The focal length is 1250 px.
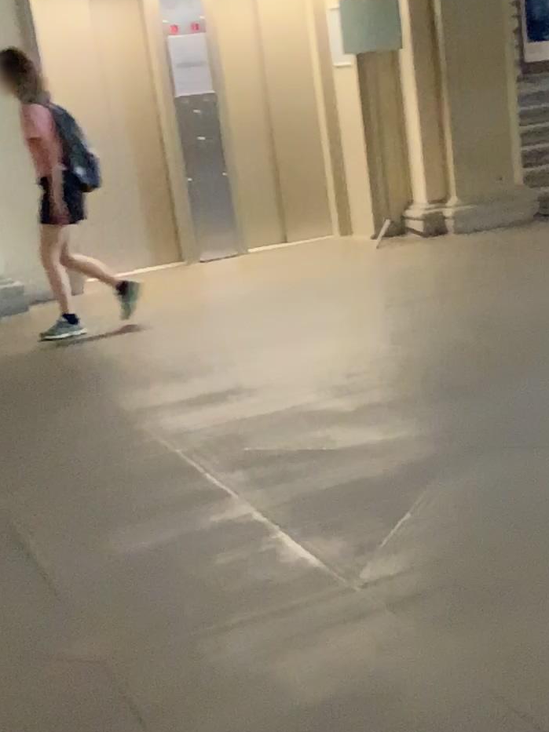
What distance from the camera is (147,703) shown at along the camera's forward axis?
3.03 metres

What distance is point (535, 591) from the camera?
3.31 m

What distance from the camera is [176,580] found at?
3.74 m

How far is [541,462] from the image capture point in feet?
13.9

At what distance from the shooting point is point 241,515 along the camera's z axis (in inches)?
164

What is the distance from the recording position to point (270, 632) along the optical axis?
3.31m
